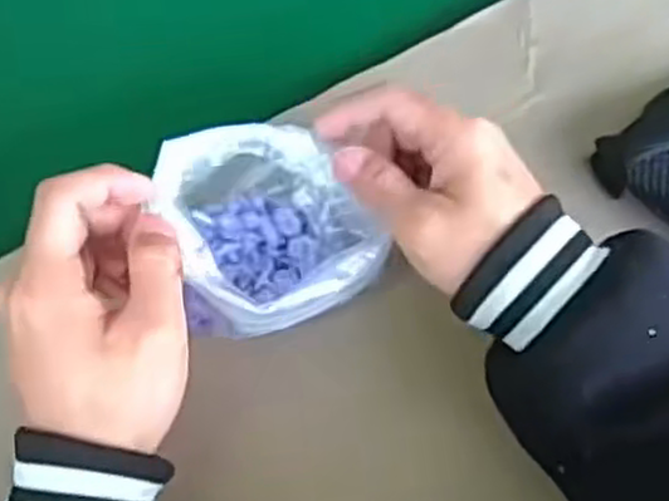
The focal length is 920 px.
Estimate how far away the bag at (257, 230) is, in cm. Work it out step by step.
Edges: (185, 297), (389, 238)
Physical size ≈ 9.9 cm
Size in the image = sqrt((389 - 185)^2 + (297 - 238)^2) = 212 px
Distance from the camera = focal length * physical size / size in the image = 920 * 9.9 / 212 = 43.0 cm
